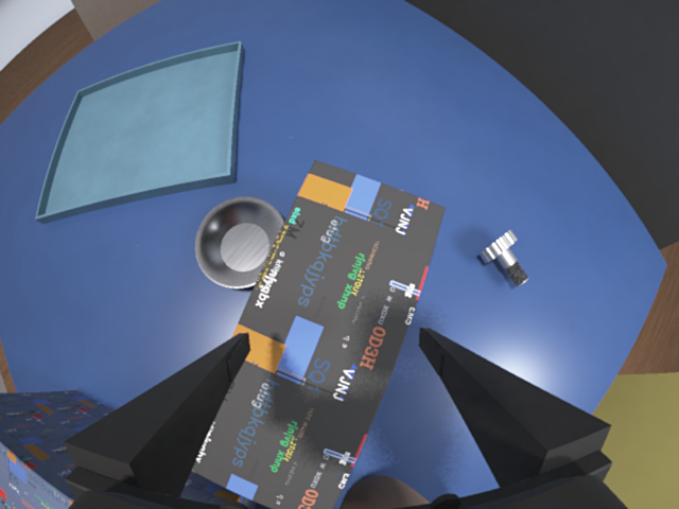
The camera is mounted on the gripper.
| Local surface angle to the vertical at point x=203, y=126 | 90 degrees |
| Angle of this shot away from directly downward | 17 degrees |
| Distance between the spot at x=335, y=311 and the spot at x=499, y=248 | 16.1 cm |
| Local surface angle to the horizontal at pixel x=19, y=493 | 0 degrees |
